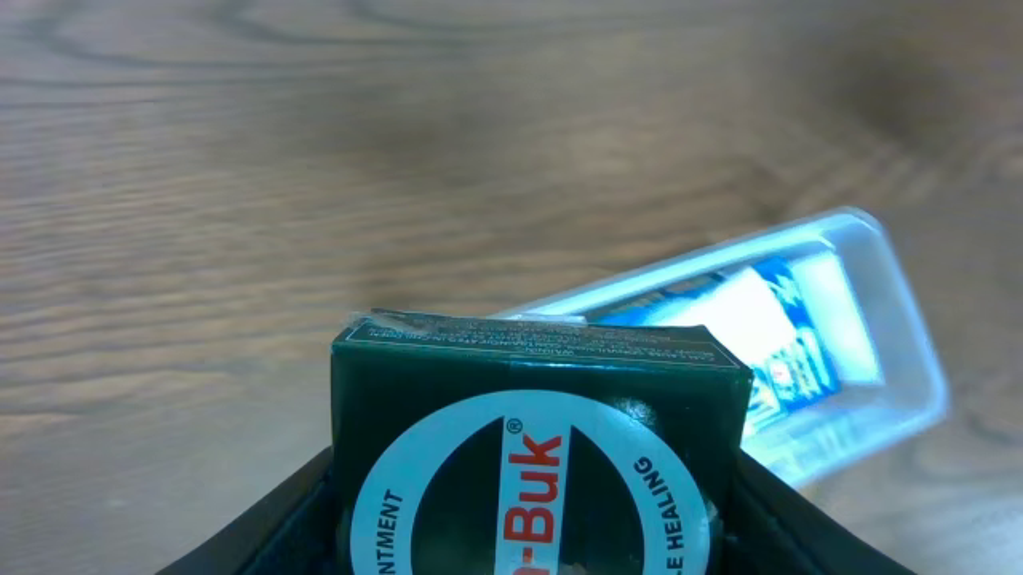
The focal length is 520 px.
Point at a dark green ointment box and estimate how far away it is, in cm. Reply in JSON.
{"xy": [537, 436], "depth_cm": 7.4}
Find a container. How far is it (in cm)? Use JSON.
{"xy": [889, 404], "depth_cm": 31.4}
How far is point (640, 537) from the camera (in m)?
0.077
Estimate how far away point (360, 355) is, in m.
0.073
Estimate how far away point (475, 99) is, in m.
0.384
